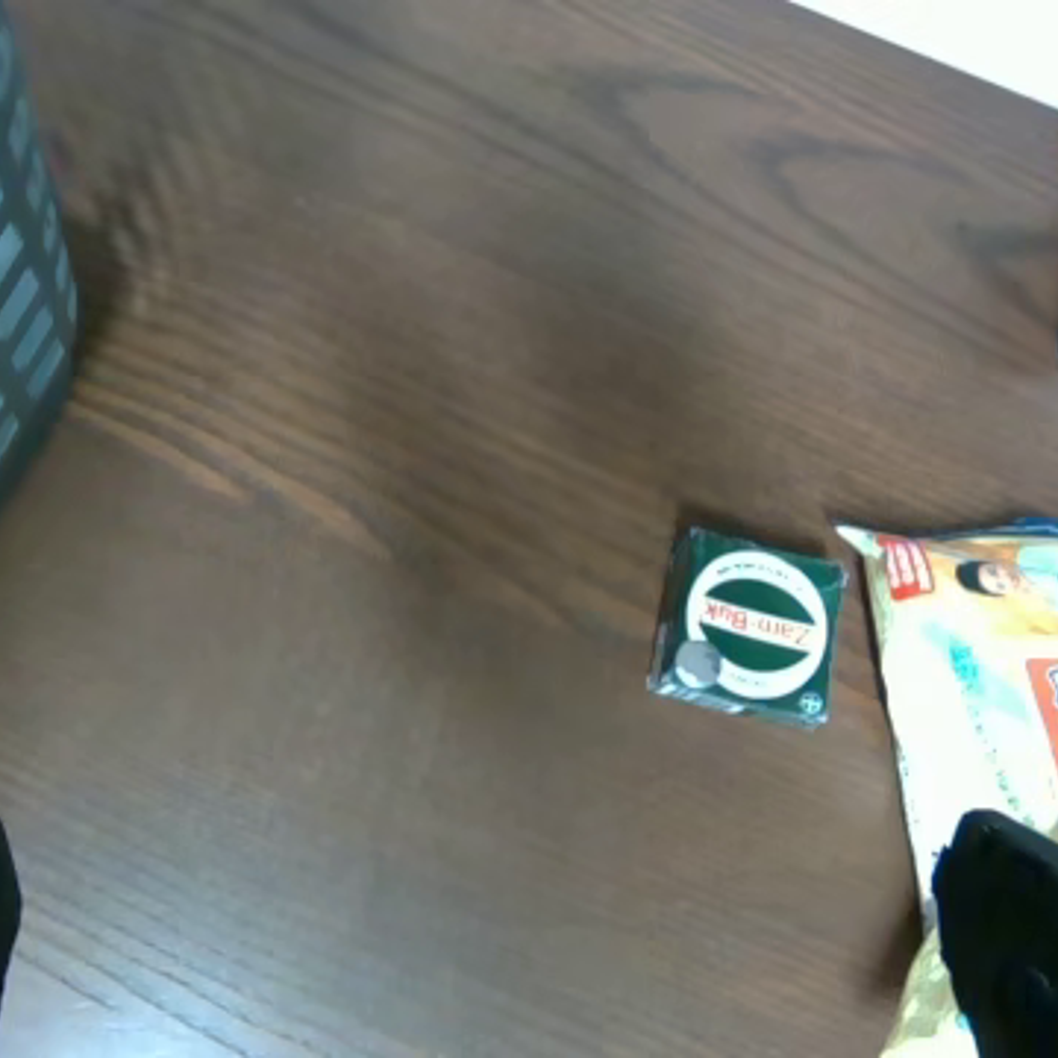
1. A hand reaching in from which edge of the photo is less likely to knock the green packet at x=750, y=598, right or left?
Left
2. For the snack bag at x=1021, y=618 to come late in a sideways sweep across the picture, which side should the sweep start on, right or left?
Left
